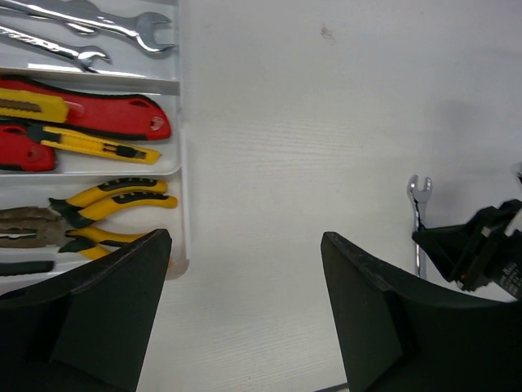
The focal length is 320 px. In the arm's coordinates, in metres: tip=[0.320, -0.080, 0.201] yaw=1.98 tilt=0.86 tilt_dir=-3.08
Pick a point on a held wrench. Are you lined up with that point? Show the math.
Held wrench: pixel (418, 208)
Spot straight below the gripper: (185, 202)
Gap right in the picture ≈ 0.304 m
Gap up in the picture ≈ -0.017 m
Picture right, in the arm's axes = (cos(yaw), sin(yaw)) = (cos(1.98), sin(1.98)) = (-0.398, 0.917)
Picture up, in the arm's axes = (-sin(yaw), cos(yaw)) = (-0.917, -0.398)
Move = gap right · picture right + gap up · picture up = 0.304 · (-0.398, 0.917) + (-0.017) · (-0.917, -0.398) = (-0.105, 0.286) m
Goal = tip + move = (0.320, -0.080) + (-0.105, 0.286) = (0.215, 0.206) m
Length of the move = √((-0.105)² + 0.286²) = 0.305 m
Lined up (within 0.02 m)? 0.305 ≥ 0.02, so no
